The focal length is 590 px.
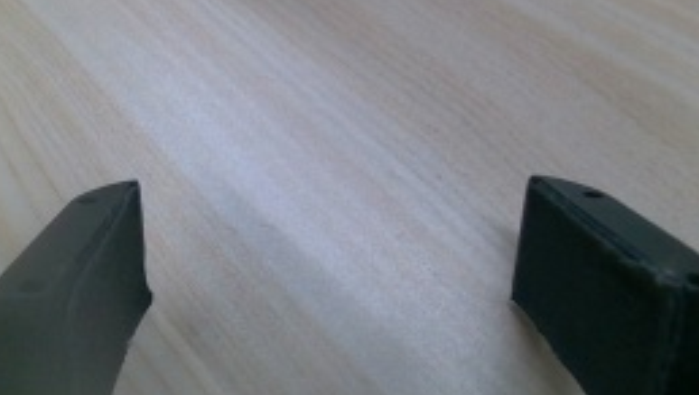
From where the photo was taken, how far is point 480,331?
0.356 feet

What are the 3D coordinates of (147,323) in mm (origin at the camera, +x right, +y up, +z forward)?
(-39, -24, 110)

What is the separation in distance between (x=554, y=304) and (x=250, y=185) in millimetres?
63

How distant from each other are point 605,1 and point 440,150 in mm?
54

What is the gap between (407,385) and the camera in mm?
105

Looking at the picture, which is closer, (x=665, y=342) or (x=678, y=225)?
(x=665, y=342)

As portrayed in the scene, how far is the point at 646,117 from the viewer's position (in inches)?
4.95

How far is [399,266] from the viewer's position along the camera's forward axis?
0.114 m

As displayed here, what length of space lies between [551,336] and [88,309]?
7.1 centimetres

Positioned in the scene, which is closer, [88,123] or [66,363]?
[66,363]

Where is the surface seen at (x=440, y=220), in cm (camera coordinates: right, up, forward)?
(1.7, -0.4, 11.7)

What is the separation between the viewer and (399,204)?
0.391 feet

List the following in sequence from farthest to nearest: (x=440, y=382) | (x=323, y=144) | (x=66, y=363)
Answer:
1. (x=323, y=144)
2. (x=440, y=382)
3. (x=66, y=363)

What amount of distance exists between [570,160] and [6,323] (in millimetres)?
104

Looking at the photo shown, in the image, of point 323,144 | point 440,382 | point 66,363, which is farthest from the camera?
point 323,144

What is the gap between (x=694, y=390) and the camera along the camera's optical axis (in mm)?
70

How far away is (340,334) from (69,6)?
0.361 feet

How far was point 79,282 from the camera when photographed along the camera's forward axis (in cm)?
6.7

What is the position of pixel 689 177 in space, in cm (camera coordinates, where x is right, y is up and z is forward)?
(6.4, 0.4, 12.0)

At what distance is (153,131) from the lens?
0.422 ft

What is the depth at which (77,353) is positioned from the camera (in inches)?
2.59

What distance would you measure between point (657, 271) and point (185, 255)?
81 millimetres
